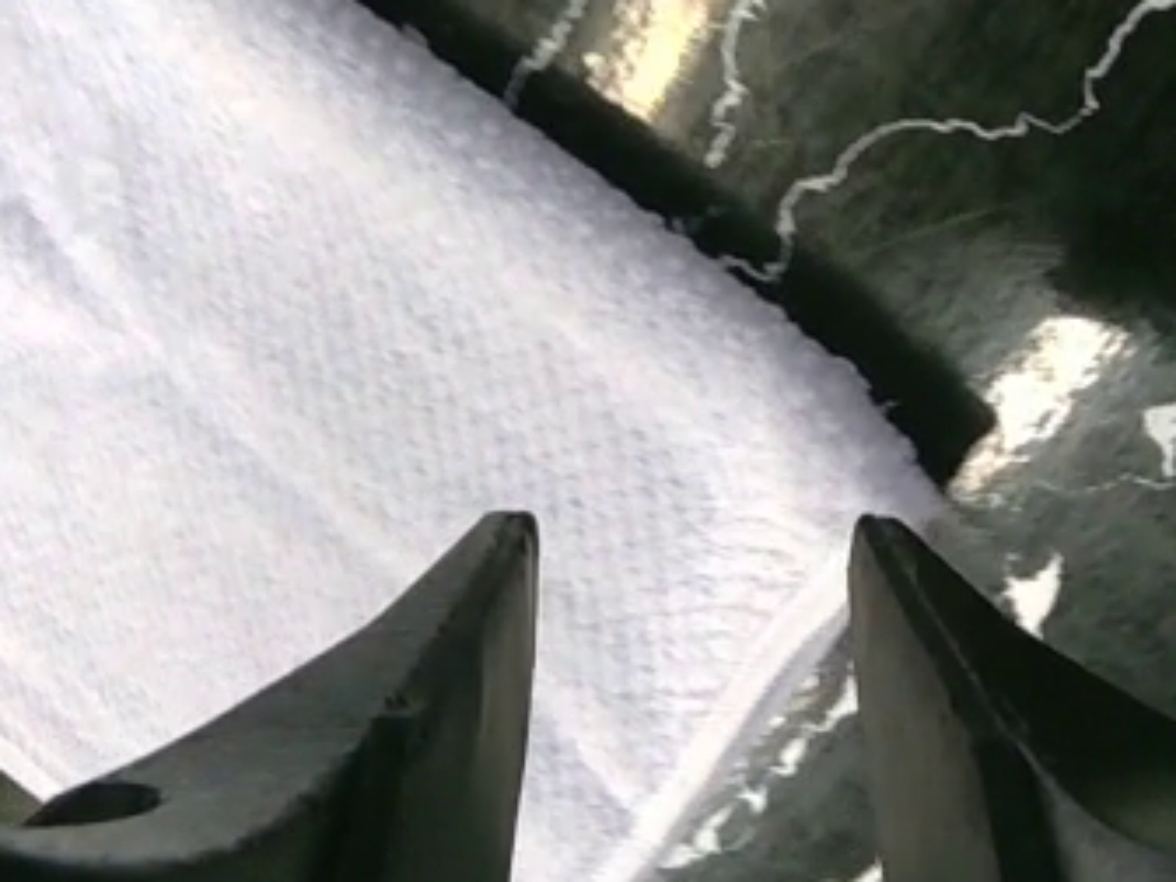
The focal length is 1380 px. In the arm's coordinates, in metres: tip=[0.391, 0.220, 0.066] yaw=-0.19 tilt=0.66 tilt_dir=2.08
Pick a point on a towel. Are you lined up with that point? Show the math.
Towel: at (183, 302)
Spot straight below the gripper: (852, 385)
Gap right in the picture ≈ -0.131 m
Gap up in the picture ≈ -0.008 m (as if seen from straight overhead; perspective puts the point's pixel above the landing spot)
Picture right, in the arm's axes = (cos(yaw), sin(yaw)) = (cos(-0.19), sin(-0.19)) = (0.982, -0.189)
Picture up, in the arm's axes = (-sin(yaw), cos(yaw)) = (0.189, 0.982)
Move = gap right * picture right + gap up * picture up = -0.131 * (0.982, -0.189) + (-0.008) * (0.189, 0.982) = (-0.130, 0.017) m
New position = tip + move = (0.391, 0.220) + (-0.130, 0.017) = (0.261, 0.237) m
Length of the move = sqrt((-0.130)^2 + 0.017^2) = 0.131 m
Lined up (within 0.02 m)? 0.131 >= 0.02, so no
